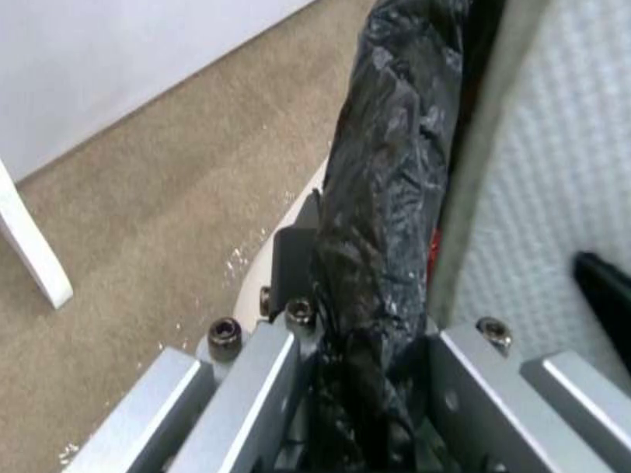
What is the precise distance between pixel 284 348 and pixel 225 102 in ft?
2.163

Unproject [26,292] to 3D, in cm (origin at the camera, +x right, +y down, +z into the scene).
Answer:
(-35.5, 5.2, 44.8)

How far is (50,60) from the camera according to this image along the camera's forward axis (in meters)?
0.407

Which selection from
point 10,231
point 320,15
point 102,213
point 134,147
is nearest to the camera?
point 10,231

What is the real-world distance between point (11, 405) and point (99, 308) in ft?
0.381

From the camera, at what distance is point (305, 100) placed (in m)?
0.780

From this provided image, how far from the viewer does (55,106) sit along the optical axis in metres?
0.451

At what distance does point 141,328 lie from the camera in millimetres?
488

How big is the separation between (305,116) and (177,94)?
0.817 feet

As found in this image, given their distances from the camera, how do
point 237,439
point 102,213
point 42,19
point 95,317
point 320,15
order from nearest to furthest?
point 237,439
point 42,19
point 95,317
point 102,213
point 320,15

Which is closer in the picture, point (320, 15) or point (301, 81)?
point (301, 81)

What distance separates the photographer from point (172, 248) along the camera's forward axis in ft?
1.788

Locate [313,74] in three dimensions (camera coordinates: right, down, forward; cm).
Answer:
(-0.5, -26.4, 81.8)

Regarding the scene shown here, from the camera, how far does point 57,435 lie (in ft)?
1.346

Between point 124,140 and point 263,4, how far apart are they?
32.7 centimetres

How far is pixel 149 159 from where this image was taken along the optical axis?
582mm

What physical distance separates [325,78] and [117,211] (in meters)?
0.489

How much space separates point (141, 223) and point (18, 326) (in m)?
0.175

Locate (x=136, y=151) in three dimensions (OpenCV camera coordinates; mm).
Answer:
(-281, -101, 579)

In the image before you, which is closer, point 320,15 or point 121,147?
point 121,147

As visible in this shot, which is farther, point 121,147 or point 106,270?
point 121,147

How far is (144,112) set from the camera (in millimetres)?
609

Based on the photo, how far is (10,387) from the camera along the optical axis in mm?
408
